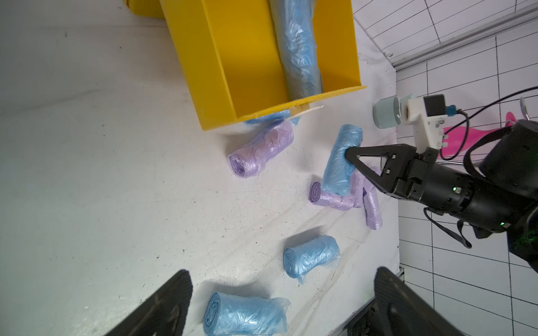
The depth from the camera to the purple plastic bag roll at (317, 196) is 33.9 centimetres.
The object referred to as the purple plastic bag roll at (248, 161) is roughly 10.5 centimetres long.
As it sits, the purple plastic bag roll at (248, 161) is 3.7 centimetres tall.
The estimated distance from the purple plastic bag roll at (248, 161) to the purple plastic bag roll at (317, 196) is 16.2 centimetres.
